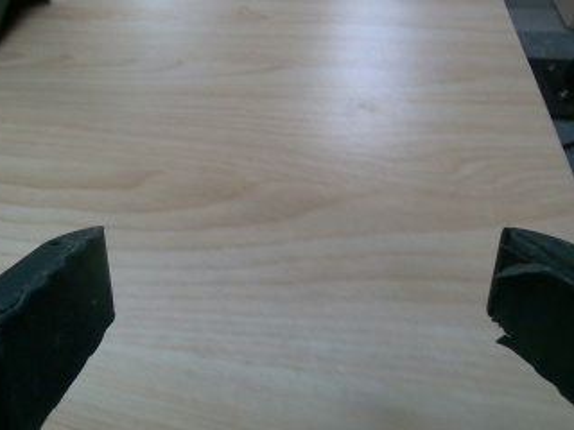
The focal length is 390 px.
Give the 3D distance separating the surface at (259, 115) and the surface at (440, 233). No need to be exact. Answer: approximately 11 cm
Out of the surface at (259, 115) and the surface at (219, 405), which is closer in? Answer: the surface at (219, 405)
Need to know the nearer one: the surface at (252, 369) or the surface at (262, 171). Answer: the surface at (252, 369)
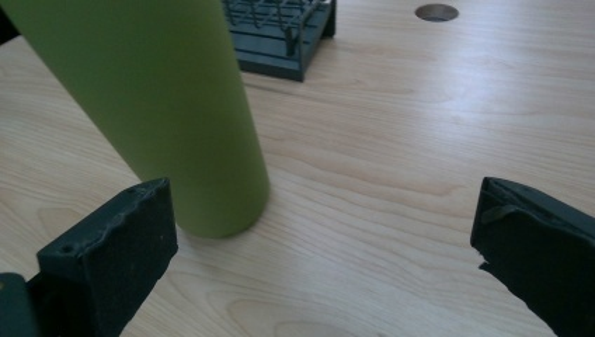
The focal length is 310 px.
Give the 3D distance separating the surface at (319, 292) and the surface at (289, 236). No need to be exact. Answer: approximately 4 cm
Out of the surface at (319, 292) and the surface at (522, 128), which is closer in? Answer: the surface at (319, 292)
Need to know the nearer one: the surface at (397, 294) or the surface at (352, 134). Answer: the surface at (397, 294)
